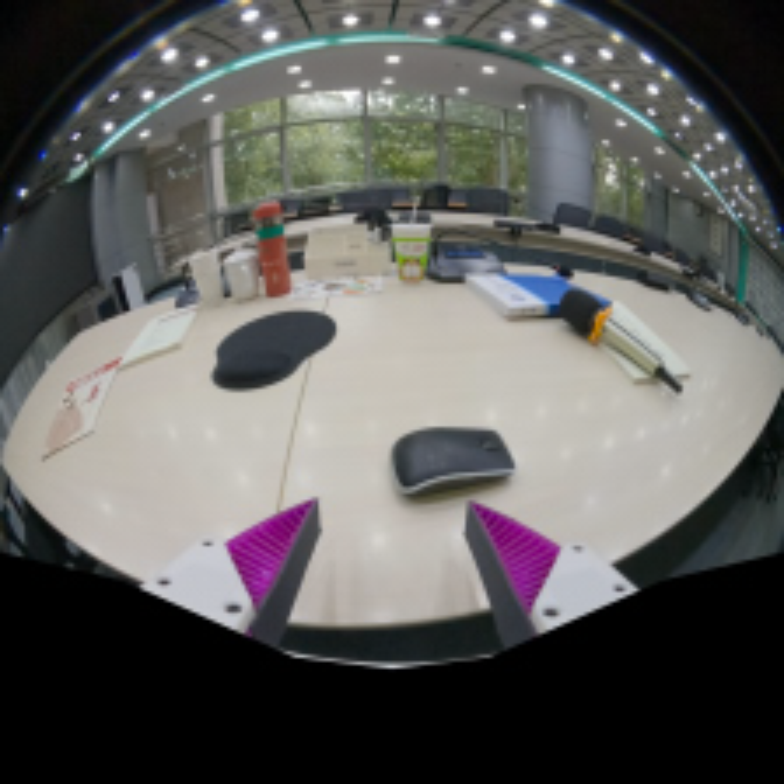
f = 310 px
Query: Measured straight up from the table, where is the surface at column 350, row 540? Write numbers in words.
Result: zero centimetres
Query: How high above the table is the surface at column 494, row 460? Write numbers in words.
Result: two centimetres
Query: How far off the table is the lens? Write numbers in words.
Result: twenty-two centimetres
